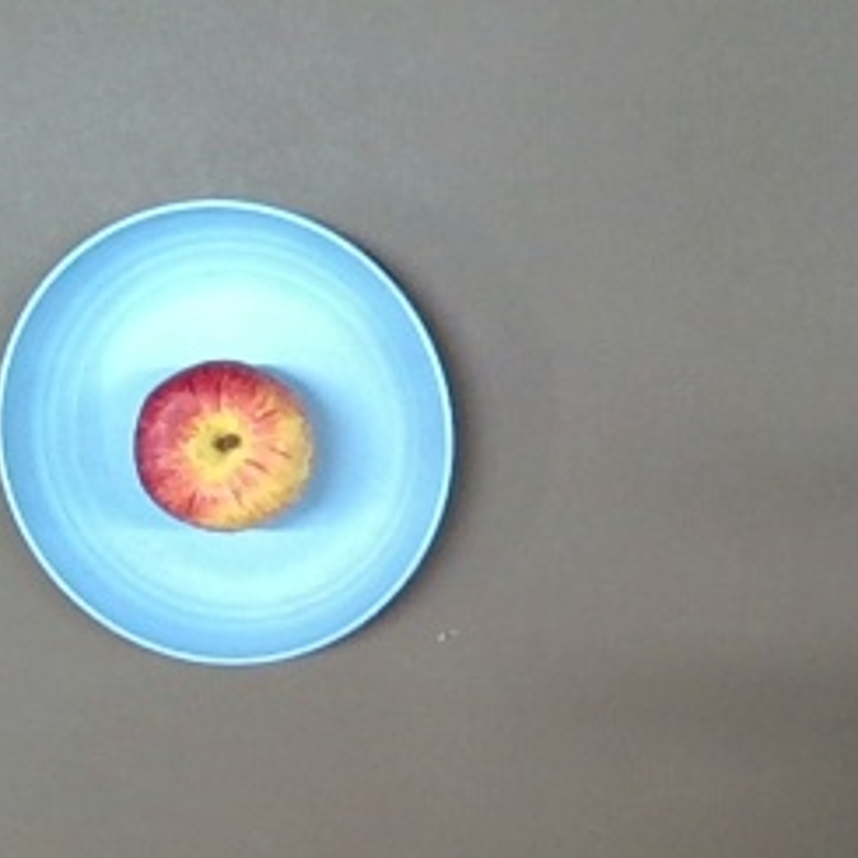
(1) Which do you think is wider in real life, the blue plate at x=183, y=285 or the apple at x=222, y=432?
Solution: the blue plate
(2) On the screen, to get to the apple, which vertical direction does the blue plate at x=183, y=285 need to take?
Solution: down
